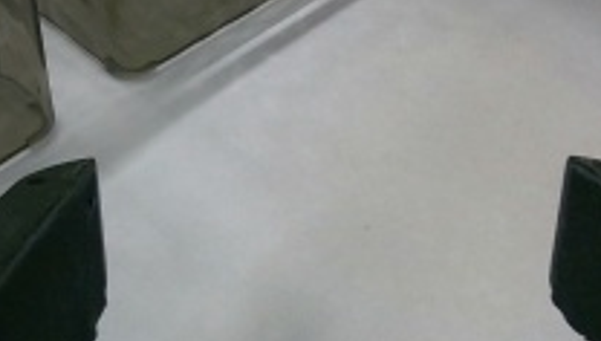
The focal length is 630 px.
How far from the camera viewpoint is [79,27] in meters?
0.218

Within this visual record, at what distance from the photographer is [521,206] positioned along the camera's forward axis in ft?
0.705

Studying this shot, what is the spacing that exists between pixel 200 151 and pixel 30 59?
0.197 ft

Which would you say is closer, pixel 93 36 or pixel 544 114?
pixel 93 36

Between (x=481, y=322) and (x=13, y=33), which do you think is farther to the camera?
(x=481, y=322)

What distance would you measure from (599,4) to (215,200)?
227 millimetres

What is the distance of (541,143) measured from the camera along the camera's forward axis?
0.778ft

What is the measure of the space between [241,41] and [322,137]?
0.182ft

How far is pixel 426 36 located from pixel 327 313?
0.463ft

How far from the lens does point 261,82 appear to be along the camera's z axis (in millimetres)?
233

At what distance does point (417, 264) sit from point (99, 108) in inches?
4.59

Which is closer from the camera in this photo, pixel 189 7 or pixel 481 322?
pixel 481 322

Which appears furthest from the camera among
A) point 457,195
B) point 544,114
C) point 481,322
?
point 544,114

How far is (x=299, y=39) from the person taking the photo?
252 millimetres

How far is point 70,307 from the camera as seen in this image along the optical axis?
3.37 inches

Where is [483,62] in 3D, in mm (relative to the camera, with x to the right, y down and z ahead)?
(76, -45, 263)

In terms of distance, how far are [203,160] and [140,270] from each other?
45mm

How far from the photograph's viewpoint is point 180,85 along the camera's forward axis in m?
0.224

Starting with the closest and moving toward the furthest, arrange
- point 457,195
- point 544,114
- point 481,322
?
point 481,322 → point 457,195 → point 544,114

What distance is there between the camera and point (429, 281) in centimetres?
19.0

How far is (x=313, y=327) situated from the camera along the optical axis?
0.174 metres

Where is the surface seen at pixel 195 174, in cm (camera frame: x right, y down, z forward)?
(-3.4, 0.1, 20.1)

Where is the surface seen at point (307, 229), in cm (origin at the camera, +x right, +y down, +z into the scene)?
(0.2, 1.8, 19.4)
